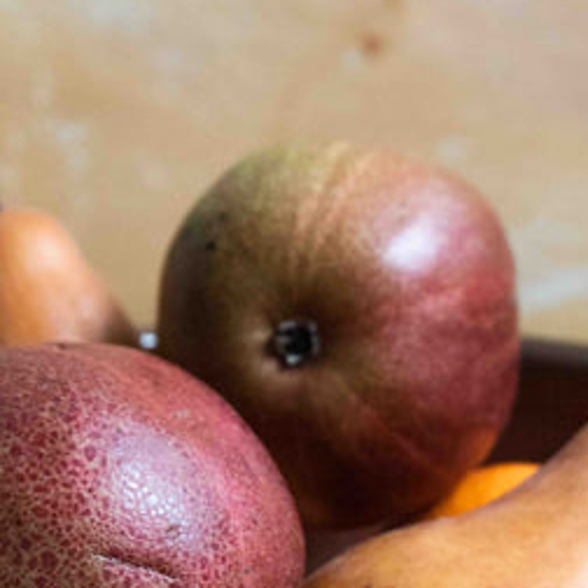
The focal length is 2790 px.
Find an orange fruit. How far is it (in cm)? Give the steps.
Pixel: (481, 488)
Endpoints: (423, 516), (537, 465)
Size in the image = √((537 − 423)² + (516 − 465)²) = 125 px
Physical size ≈ 2.3 cm
Distance = focal length × physical size ÷ size in the image = 2790 × 2.3 ÷ 125 = 51.3 cm
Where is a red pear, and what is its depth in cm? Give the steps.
Pixel: (351, 320)
Endpoints: (243, 162), (453, 484)
Size in the image = √((453 − 243)² + (484 − 162)²) = 384 px
Physical size ≈ 6.8 cm
Distance = focal length × physical size ÷ size in the image = 2790 × 6.8 ÷ 384 = 49.4 cm
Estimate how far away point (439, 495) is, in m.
0.51
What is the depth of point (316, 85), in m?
0.73
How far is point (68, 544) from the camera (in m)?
0.42
